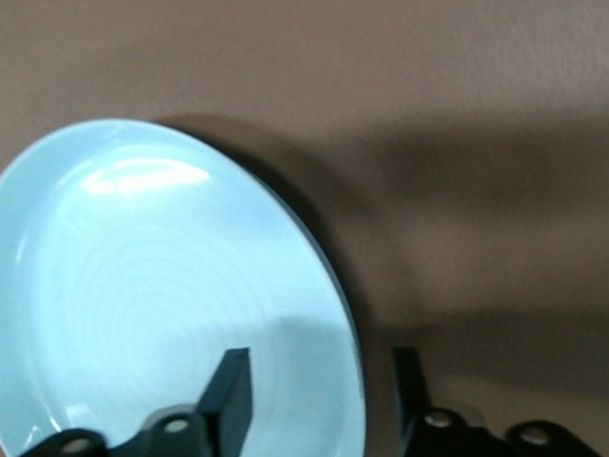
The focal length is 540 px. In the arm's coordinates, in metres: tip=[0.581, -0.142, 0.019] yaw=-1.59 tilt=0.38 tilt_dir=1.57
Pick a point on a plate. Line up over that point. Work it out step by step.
Plate: at (132, 255)
Where the gripper would land: (346, 346)
Offset right in the picture: about -0.094 m
Offset up in the picture: about 0.023 m
Picture right, in the arm's axes = (cos(yaw), sin(yaw)) = (cos(-1.59), sin(-1.59)) = (-0.019, -1.000)
Picture up, in the arm's axes = (-sin(yaw), cos(yaw)) = (1.000, -0.019)
Move = offset right * picture right + offset up * picture up = -0.094 * (-0.019, -1.000) + 0.023 * (1.000, -0.019) = (0.025, 0.094) m
Goal = tip + move = (0.581, -0.142) + (0.025, 0.094) = (0.606, -0.048) m
Distance to move = sqrt(0.025^2 + 0.094^2) = 0.097 m
Lined up already (within 0.02 m)? 0.097 >= 0.02, so no
